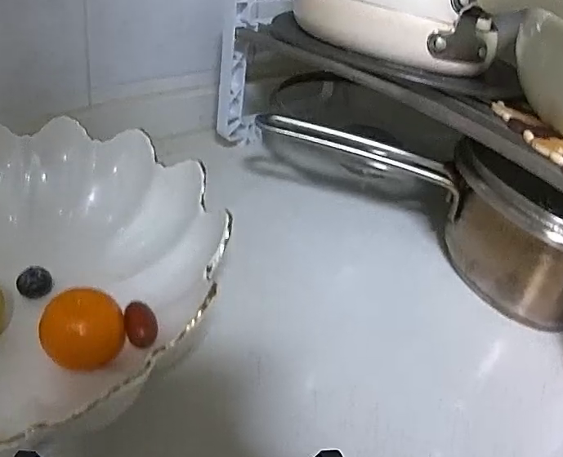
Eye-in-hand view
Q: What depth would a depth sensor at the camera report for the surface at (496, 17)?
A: ~35.4 centimetres
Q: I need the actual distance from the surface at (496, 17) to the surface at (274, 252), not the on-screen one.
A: ~26.4 centimetres
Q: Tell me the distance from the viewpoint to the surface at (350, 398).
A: ~27.1 centimetres
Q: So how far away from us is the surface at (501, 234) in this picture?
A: ~33.6 centimetres
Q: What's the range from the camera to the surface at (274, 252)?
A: ~36.9 centimetres
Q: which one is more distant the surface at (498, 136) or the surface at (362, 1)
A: The surface at (362, 1)
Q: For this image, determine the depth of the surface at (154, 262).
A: ~30.6 centimetres
